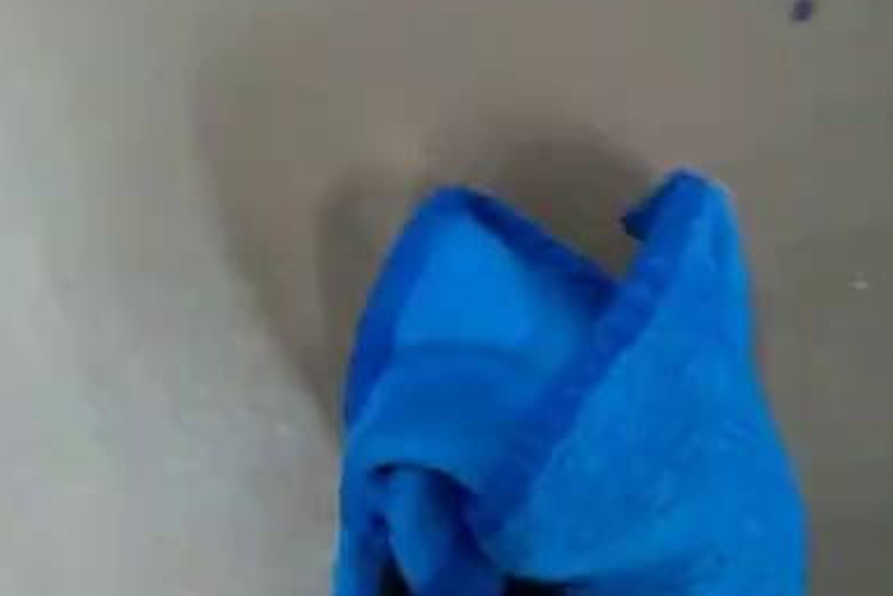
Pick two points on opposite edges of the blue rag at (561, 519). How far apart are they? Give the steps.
True size ≈ 7.0 cm
Edge pixels: (341, 535), (799, 502)
Apparent size = √((799 − 341)² + (535 − 502)²) = 459 px
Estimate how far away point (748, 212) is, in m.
0.145
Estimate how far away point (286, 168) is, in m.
0.143
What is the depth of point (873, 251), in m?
0.147
